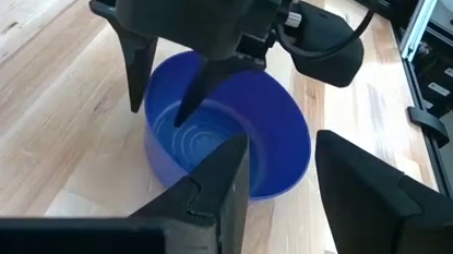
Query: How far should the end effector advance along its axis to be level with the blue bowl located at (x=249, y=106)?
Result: 17.3 centimeters
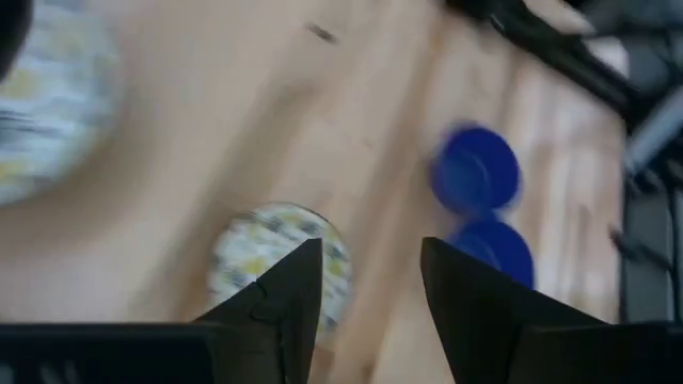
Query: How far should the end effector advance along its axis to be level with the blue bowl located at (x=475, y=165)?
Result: 36.3 centimeters
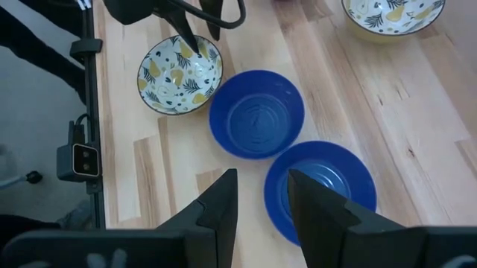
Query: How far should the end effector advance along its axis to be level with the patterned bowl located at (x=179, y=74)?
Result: 28.3 centimeters
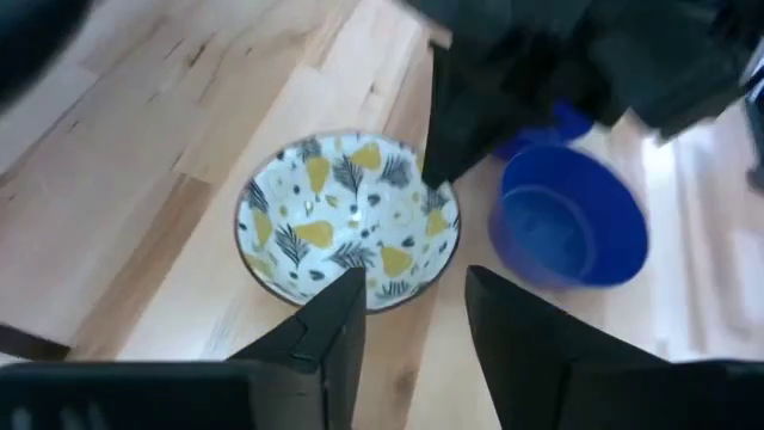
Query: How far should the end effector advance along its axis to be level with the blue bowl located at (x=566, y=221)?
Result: 21.8 centimeters
